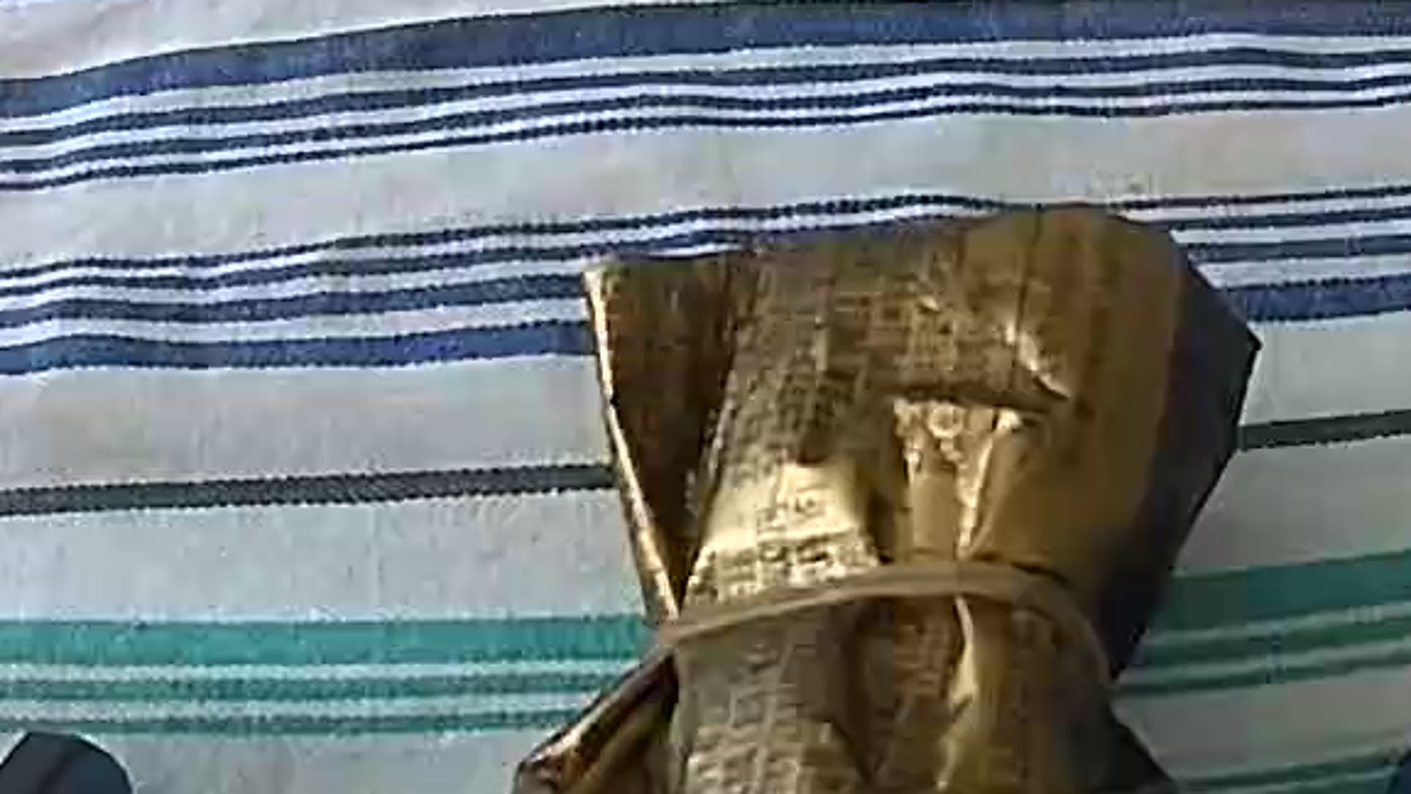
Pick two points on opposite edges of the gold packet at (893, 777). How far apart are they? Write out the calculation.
Real size ≈ 4.2 cm
Opposite edges: (531, 763), (1175, 788)
Size in pixels = √((1175 − 531)² + (788 − 763)²) = 644 px
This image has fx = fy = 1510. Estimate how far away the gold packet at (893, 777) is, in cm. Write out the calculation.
Depth = focal length × real size / size in pixels = 1510 × 4.2 / 644 = 9.8 cm
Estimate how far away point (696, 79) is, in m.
0.159
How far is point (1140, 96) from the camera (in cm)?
15.8
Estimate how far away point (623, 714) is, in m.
0.098
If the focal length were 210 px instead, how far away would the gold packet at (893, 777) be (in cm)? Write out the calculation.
Depth = focal length × real size / size in pixels = 210 × 4.2 / 644 = 1.4 cm
